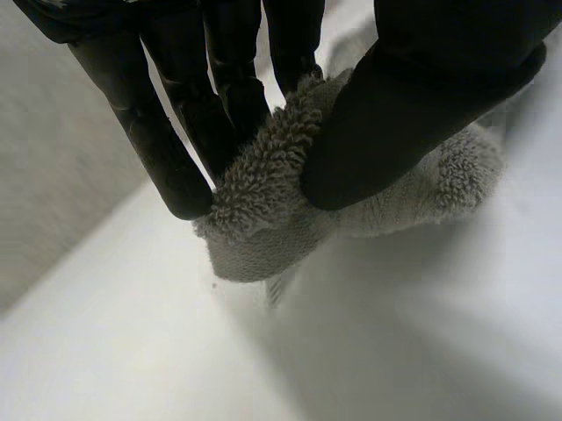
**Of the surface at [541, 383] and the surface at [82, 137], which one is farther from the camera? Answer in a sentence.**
Of the surface at [82, 137] and the surface at [541, 383], the more distant from the viewpoint is the surface at [82, 137].

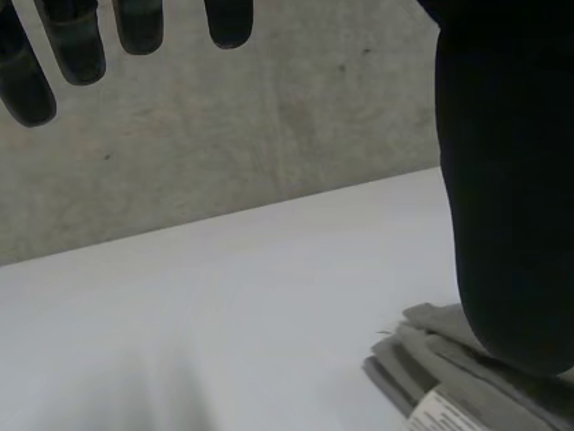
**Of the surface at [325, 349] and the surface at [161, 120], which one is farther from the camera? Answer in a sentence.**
Of the surface at [161, 120] and the surface at [325, 349], the more distant from the viewpoint is the surface at [161, 120].

